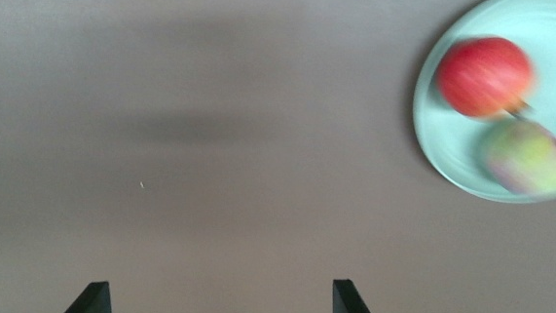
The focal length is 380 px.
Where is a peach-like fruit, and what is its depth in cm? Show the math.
Position in the image: (520, 157)
Opposite edges: (517, 118), (517, 194)
Size in pixels = 194 - 118 = 76 px
Real size: about 7.8 cm
Distance = focal length * real size / size in pixels = 380 * 7.8 / 76 = 39.0 cm
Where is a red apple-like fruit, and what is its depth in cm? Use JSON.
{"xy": [484, 76], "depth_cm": 33.8}
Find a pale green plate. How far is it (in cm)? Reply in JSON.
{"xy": [449, 157], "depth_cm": 42.5}
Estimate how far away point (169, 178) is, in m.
0.494
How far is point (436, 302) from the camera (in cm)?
50.6
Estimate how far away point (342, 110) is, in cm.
43.2
